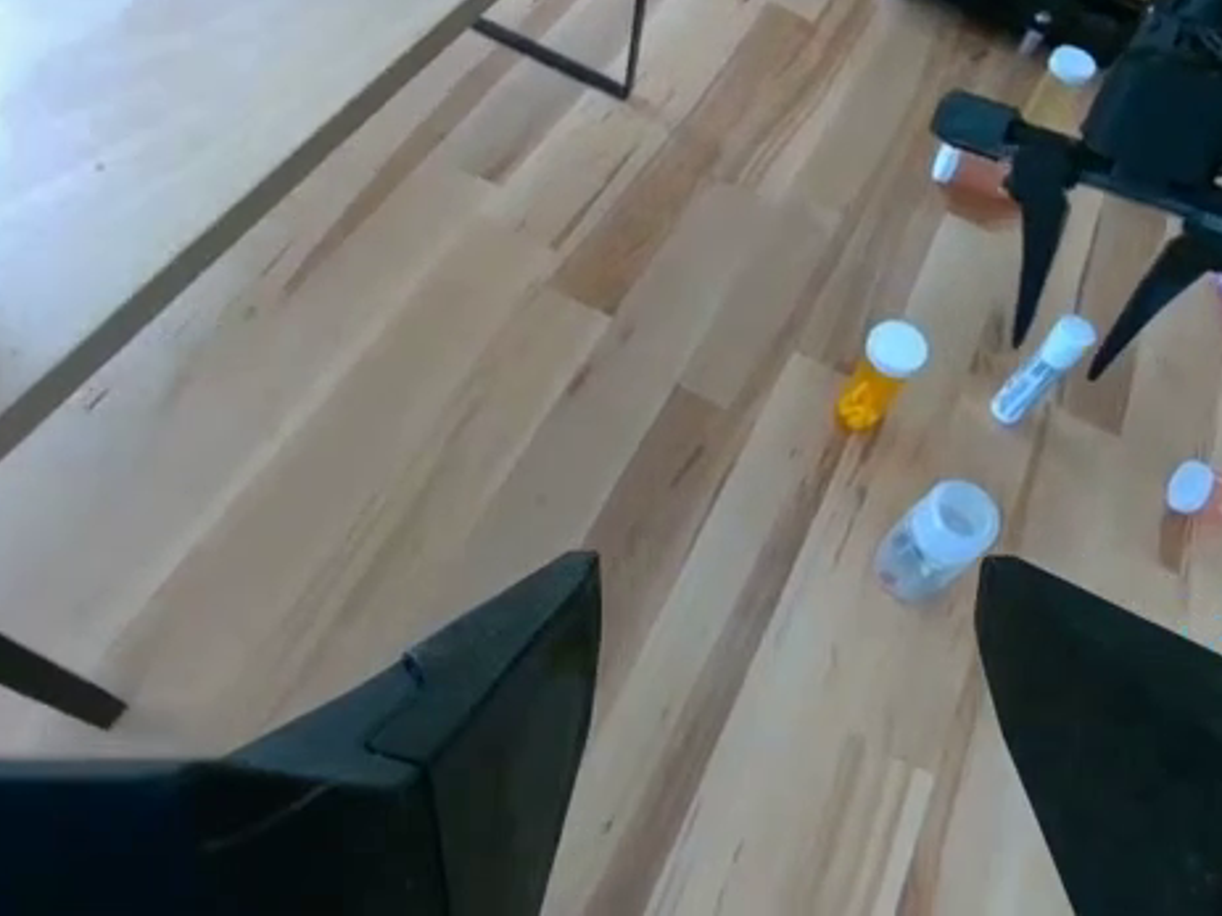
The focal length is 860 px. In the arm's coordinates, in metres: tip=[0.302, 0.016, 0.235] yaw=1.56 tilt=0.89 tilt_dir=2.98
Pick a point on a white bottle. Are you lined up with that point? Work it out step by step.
White bottle: pixel (1072, 336)
Where the gripper would land if lowered vertically: (638, 825)
Offset right in the picture ~ 0.179 m
Offset up in the picture ~ 0.199 m
Picture right, in the arm's axes = (cos(yaw), sin(yaw)) = (cos(1.56), sin(1.56)) = (0.011, 1.000)
Picture up, in the arm's axes = (-sin(yaw), cos(yaw)) = (-1.000, 0.011)
Move = offset right * picture right + offset up * picture up = 0.179 * (0.011, 1.000) + 0.199 * (-1.000, 0.011) = (-0.197, 0.181) m
Target = tip + move = (0.302, 0.016) + (-0.197, 0.181) = (0.105, 0.197) m
Distance to move = sqrt((-0.197)**2 + 0.181**2) = 0.268 m
Lined up (within 0.02 m)? 0.268 >= 0.02, so no
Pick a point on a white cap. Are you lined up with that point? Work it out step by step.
White cap: pixel (896, 347)
Where the gripper would land if lowered vertically: (638, 825)
Offset right in the picture ~ 0.098 m
Offset up in the picture ~ 0.189 m
Picture right, in the arm's axes = (cos(yaw), sin(yaw)) = (cos(1.56), sin(1.56)) = (0.011, 1.000)
Picture up, in the arm's axes = (-sin(yaw), cos(yaw)) = (-1.000, 0.011)
Move = offset right * picture right + offset up * picture up = 0.098 * (0.011, 1.000) + 0.189 * (-1.000, 0.011) = (-0.188, 0.100) m
Target = tip + move = (0.302, 0.016) + (-0.188, 0.100) = (0.114, 0.116) m
Distance to move = sqrt((-0.188)**2 + 0.100**2) = 0.213 m
Lined up (within 0.02 m)? 0.213 >= 0.02, so no
